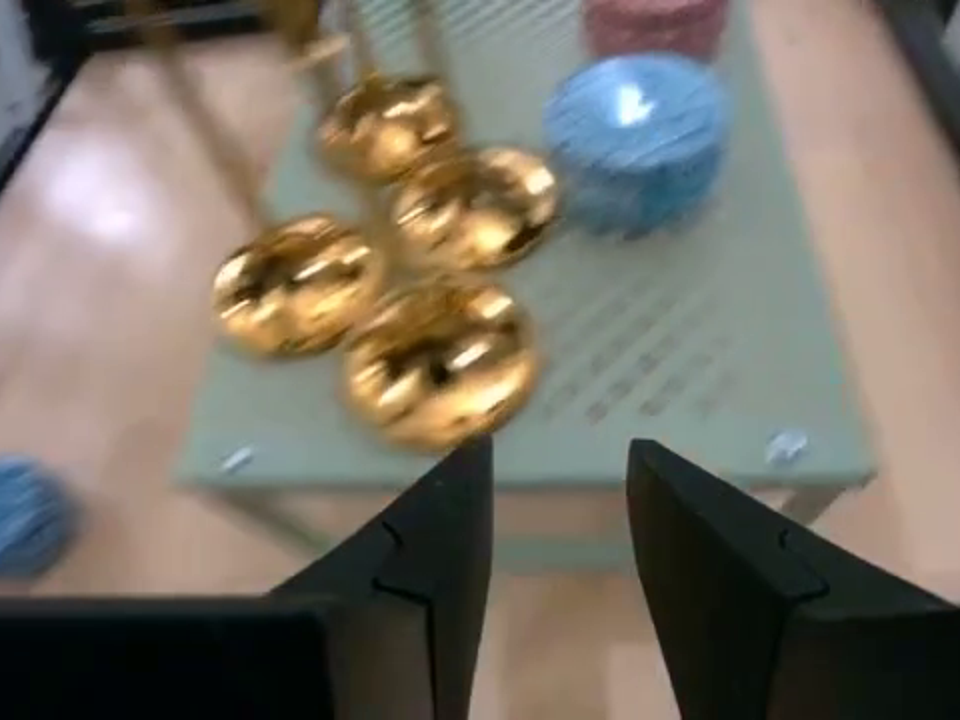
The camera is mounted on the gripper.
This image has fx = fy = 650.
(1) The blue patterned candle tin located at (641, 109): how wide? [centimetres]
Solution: approx. 5.9 centimetres
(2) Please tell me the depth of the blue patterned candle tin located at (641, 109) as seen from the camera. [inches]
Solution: approx. 8.5 inches
